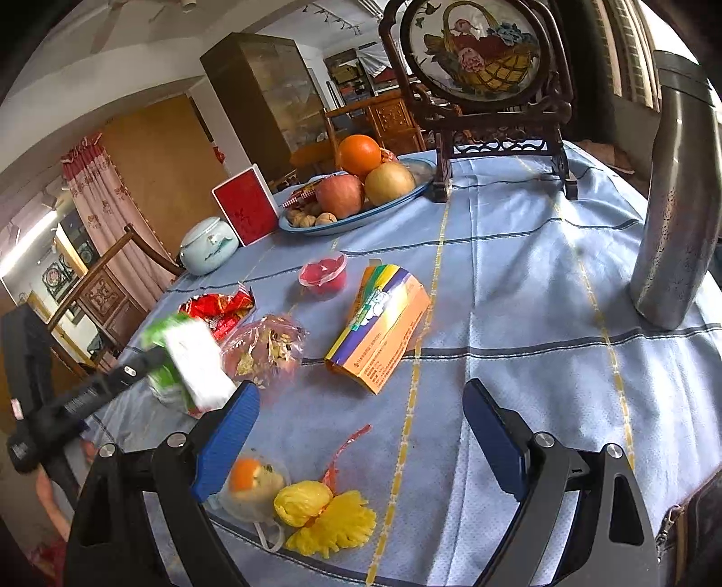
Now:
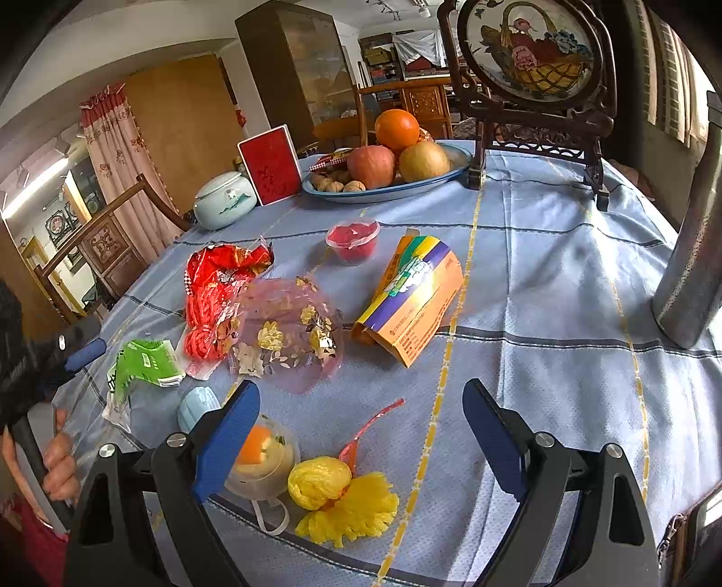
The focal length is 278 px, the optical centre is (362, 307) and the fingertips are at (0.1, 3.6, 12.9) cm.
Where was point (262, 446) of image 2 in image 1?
[253, 475]
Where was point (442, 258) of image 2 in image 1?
[402, 284]
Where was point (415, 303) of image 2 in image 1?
[377, 333]
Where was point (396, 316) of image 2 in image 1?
[359, 349]
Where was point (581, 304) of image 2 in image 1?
[550, 305]
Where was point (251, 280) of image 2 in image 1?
[236, 324]
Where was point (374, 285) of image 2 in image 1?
[345, 318]
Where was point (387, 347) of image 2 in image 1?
[355, 378]
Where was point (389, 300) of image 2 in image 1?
[352, 334]
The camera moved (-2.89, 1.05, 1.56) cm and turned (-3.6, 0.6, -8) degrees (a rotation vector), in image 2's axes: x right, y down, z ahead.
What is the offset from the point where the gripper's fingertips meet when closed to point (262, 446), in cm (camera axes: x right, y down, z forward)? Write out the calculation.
Match in image 1: (253, 475)
Lens distortion: too large to triangulate
Estimated depth ≈ 12.9 cm
Right of the camera ≈ -5.4 cm
Down from the camera ≈ 7.5 cm
From the fingertips = (right, down, depth) - fingertips = (-5.4, 7.5, 12.9) - (0.1, 3.6, 12.9) = (-5.5, 3.9, 0.0) cm
Would the fingertips close on that exact spot? no
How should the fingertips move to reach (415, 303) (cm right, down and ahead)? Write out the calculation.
Match in image 1: (377, 333)
Lens distortion: small
Without the rotation = (377, 333) rotated by (3.6, -0.6, 8) degrees = (372, 317)
Parallax in x = 372 - 415 = -43 px
Pixels from centre = 372 - 362 = 10 px
Depth = (focal length · move right - pixels from centre · move ahead) / parallax = (278 · (-2.89) - 10 · 1.56) / (-43) = (-803.42 - 15.6) / (-43) = -819.02 / (-43) = 19.0 cm
Right of the camera = (x - centre x) · depth / focal length = (415 - 362) · 19.0 / 278 = 3.6 cm
Down from the camera = (y - centre y) · depth / focal length = (303 - 307) · 19.0 / 278 = -0.3 cm
From the fingertips = (right, down, depth) - fingertips = (3.6, -0.3, 19.0) - (0.1, 3.6, 12.9) = (3.5, -3.9, 6.1) cm
Would the fingertips close on that exact spot? no
